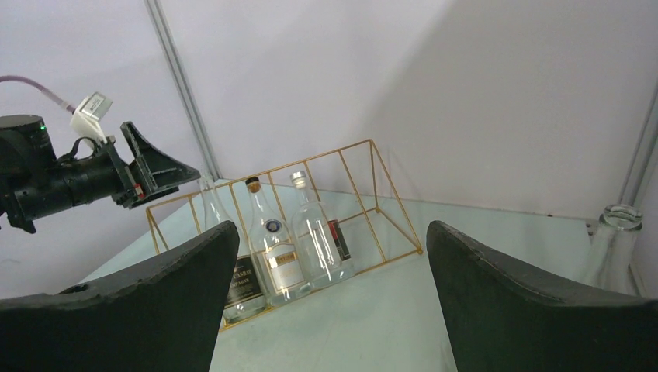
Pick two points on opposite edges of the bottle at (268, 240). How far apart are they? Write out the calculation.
Physical size ≈ 8.0 cm
Opposite edges: (250, 247), (289, 232)
Size in the image = √((289 − 250)² + (247 − 232)²) = 42 px
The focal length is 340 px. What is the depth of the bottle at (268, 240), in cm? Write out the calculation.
Depth = focal length × physical size ÷ size in the image = 340 × 8.0 ÷ 42 = 64.8 cm
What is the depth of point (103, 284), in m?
0.079
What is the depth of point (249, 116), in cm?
104.2
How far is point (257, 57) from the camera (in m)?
0.924
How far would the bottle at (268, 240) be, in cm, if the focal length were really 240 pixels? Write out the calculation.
Depth = focal length × physical size ÷ size in the image = 240 × 8.0 ÷ 42 = 45.7 cm
